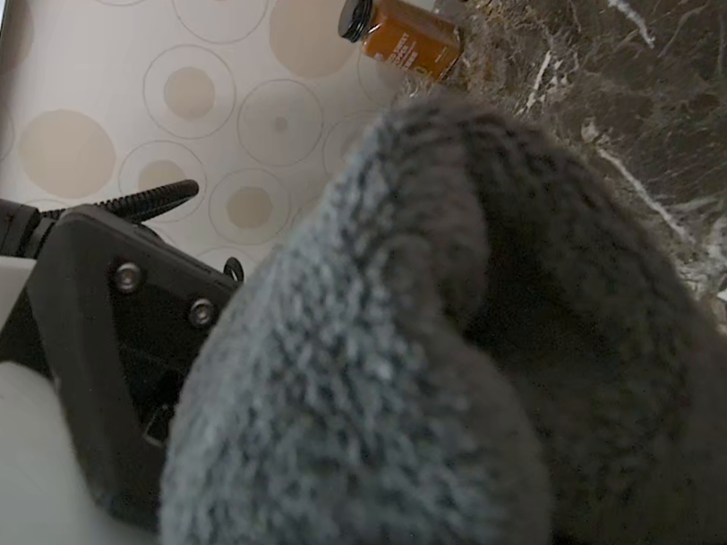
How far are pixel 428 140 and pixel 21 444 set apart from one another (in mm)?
87

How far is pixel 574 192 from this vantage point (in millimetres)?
66

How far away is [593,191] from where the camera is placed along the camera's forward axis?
0.221ft

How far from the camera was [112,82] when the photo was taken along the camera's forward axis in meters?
0.623

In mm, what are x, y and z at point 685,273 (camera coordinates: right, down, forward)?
(152, -2, 307)

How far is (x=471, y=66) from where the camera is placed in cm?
51.8

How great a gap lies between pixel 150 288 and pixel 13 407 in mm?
42

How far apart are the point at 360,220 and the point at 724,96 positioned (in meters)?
0.310

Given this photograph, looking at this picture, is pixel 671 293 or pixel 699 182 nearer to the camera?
pixel 671 293

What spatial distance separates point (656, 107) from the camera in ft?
1.111

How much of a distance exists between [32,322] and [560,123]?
35.8 centimetres

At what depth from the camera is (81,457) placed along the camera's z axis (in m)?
0.105

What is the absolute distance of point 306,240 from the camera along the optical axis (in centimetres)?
6.3

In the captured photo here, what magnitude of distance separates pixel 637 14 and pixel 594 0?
0.042 m

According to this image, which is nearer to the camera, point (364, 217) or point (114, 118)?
point (364, 217)

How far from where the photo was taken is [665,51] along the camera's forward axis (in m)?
0.341

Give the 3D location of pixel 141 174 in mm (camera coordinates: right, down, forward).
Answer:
(-268, -110, 688)

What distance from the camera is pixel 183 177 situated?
2.306 feet

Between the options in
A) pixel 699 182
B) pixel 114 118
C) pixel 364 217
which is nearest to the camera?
pixel 364 217

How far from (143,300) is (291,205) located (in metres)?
0.627

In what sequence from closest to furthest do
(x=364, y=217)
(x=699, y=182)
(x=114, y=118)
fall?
(x=364, y=217)
(x=699, y=182)
(x=114, y=118)

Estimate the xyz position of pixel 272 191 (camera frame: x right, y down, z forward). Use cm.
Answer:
(-11.7, -9.7, 74.4)
